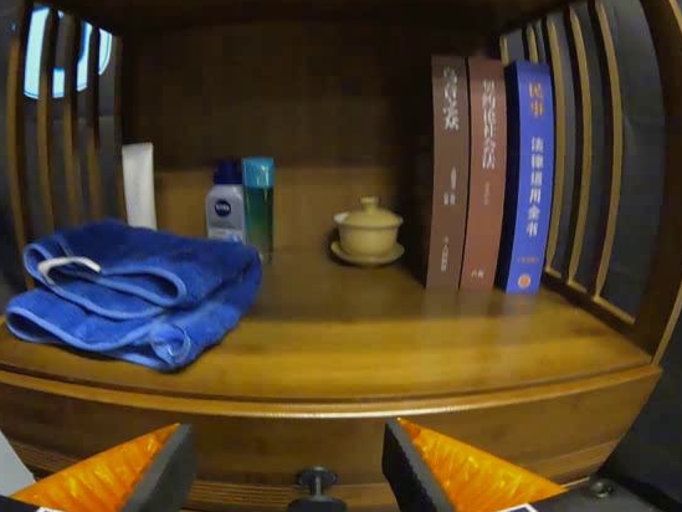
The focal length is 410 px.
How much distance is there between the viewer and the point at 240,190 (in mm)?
462

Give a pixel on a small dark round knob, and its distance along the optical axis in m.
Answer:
(316, 493), 0.215 m

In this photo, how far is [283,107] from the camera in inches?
19.33

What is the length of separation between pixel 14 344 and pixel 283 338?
0.715ft

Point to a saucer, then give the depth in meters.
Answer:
[379, 260], 0.458 meters

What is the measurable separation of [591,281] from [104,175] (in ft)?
1.83

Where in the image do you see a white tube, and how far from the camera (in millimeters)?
(139, 185), 432 millimeters

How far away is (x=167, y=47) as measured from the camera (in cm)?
45.1

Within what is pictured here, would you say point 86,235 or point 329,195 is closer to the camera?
point 86,235

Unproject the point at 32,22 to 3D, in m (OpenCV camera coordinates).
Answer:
(-0.283, -0.263, 0.239)

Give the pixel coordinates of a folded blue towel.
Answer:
(139, 288)

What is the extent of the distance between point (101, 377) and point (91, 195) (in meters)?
0.28

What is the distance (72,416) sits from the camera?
0.21 metres

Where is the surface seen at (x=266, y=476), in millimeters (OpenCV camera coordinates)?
(-44, 166, 227)

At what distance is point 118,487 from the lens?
0.08 metres

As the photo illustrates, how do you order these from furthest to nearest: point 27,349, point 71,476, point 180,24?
point 180,24, point 27,349, point 71,476

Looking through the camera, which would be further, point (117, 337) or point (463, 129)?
point (463, 129)

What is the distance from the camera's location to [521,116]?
1.122 feet

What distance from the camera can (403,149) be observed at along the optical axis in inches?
20.34

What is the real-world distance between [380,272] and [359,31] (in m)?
0.36

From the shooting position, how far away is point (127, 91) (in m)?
0.45
